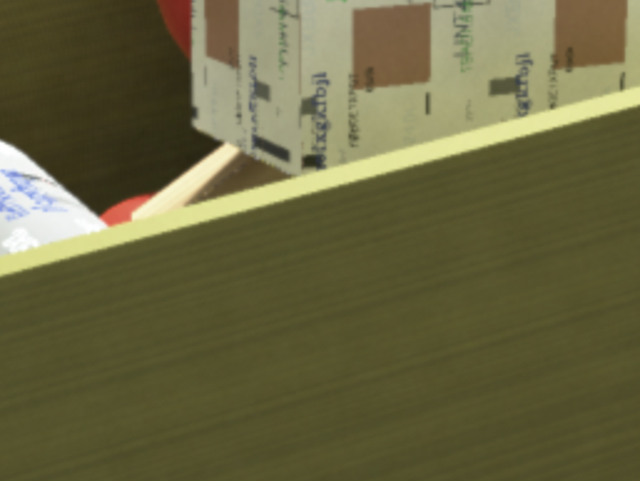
Along the viewing direction, how far away is the spot at pixel (633, 310), in m? Tell me briefly.
Close to 0.497 m.
Please report the distance between the lens and the spot at pixel (83, 158). In m, please. Tell me briefly.
Close to 0.723 m.
Does the spot at pixel (175, 287) fall at a range of less than 0.9 m from the camera? (Y/N)
Y
